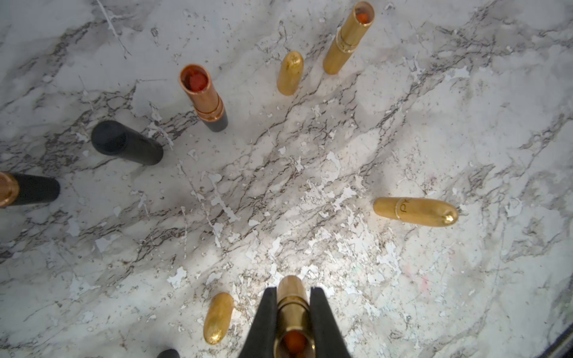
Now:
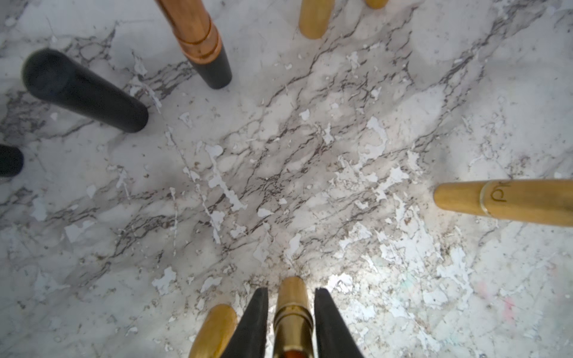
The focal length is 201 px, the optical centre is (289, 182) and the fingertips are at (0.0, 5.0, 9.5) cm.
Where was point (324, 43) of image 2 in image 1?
[295, 98]
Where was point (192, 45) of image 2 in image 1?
[206, 114]
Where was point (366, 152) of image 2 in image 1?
[326, 176]
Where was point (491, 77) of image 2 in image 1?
[410, 123]
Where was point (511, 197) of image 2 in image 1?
[409, 209]
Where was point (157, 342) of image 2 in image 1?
[172, 325]
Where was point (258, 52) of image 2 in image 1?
[247, 105]
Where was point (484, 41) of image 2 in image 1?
[405, 98]
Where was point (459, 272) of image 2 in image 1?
[392, 259]
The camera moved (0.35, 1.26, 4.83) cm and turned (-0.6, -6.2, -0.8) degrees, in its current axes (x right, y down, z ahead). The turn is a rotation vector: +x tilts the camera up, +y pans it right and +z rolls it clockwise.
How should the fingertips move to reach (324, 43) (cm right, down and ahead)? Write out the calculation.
In image 1: (295, 98)
Lens distortion: small
Without the rotation = (295, 98) rotated by (0.6, 6.2, 0.8) degrees = (318, 95)
Shift in y = 95 - 43 = 52 px
Pixels from centre = 95 - 182 = -87 px
Depth = (focal length × move down - pixels from centre × move ahead) / shift = (201 × 1.26 - (-87) × 4.83) / 52 = (253.26 - (-420.21)) / 52 = 673.47 / 52 = 13.0 cm
Right of the camera ≈ 2.3 cm
Down from the camera ≈ -8.5 cm
From the fingertips = (right, down, depth) - fingertips = (2.3, -8.5, 13.0) - (0.0, 5.0, 9.5) = (2.3, -13.5, 3.5) cm
Is that point where the fingertips would close? no
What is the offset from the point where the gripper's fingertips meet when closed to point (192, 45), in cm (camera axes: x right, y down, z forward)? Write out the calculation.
In image 1: (206, 114)
Lens distortion: small
Without the rotation = (206, 114) rotated by (0.6, 6.2, 0.8) degrees = (231, 113)
Shift in y = 113 - 45 = 68 px
Pixels from centre = 113 - 182 = -69 px
Depth = (focal length × move down - pixels from centre × move ahead) / shift = (201 × 1.26 - (-69) × 4.83) / 68 = (253.26 - (-333.27)) / 68 = 586.53 / 68 = 8.6 cm
Right of the camera ≈ -4.1 cm
Down from the camera ≈ -5.5 cm
From the fingertips = (right, down, depth) - fingertips = (-4.1, -5.5, 8.6) - (0.0, 5.0, 9.5) = (-4.1, -10.5, -0.9) cm
Is that point where the fingertips would close? no
